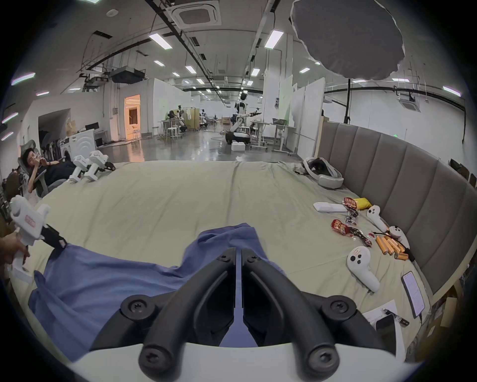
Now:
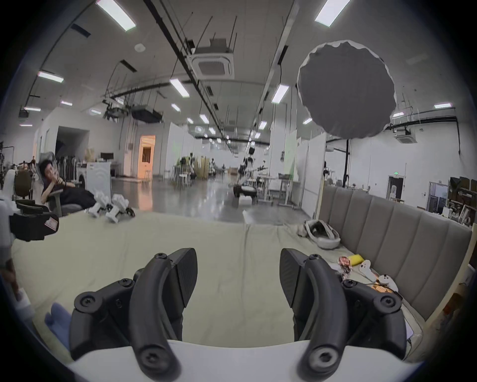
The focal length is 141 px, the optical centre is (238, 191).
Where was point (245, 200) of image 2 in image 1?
[238, 146]
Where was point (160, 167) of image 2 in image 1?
[148, 125]
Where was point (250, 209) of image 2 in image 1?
[244, 155]
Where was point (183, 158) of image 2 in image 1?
[171, 111]
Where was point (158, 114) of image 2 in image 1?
[140, 72]
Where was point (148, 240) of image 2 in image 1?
[124, 188]
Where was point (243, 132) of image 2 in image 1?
[234, 81]
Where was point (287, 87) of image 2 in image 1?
[281, 33]
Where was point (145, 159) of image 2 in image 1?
[132, 120]
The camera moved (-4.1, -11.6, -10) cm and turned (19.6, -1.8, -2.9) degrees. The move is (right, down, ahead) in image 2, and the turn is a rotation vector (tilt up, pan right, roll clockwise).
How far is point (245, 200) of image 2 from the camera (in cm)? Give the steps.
Match in image 1: (238, 146)
Lens distortion: small
Without the rotation = (238, 146) rotated by (-19.6, 1.8, 2.9) degrees = (243, 196)
Shift in y = 196 - 200 = -4 px, too small to triangulate
Estimated depth ≈ 353.9 cm
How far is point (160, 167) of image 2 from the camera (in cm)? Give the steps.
Match in image 1: (148, 125)
Lens distortion: too large to triangulate
Estimated depth ≈ 639.7 cm
